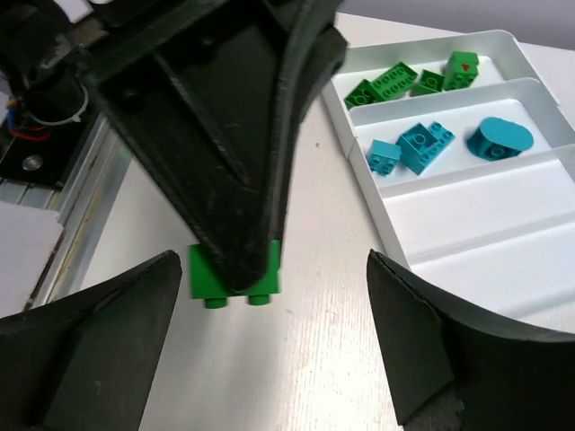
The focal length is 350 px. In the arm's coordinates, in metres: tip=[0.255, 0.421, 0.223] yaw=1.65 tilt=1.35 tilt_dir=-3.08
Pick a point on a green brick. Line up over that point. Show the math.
Green brick: pixel (208, 287)
Going straight down, the gripper lands at: (272, 259)
Gap right in the picture ≈ -0.023 m
Gap up in the picture ≈ -0.017 m
Picture right, in the arm's axes = (cos(yaw), sin(yaw)) = (cos(1.65), sin(1.65)) = (-0.079, 0.997)
Picture up, in the arm's axes = (-sin(yaw), cos(yaw)) = (-0.997, -0.079)
Move = gap right × picture right + gap up × picture up = -0.023 × (-0.079, 0.997) + (-0.017) × (-0.997, -0.079) = (0.019, -0.022) m
Target = tip + move = (0.255, 0.421) + (0.019, -0.022) = (0.274, 0.399) m
Distance to move = √(0.019² + (-0.022)²) = 0.029 m
Already lined up (within 0.02 m)? 0.029 ≥ 0.02, so no
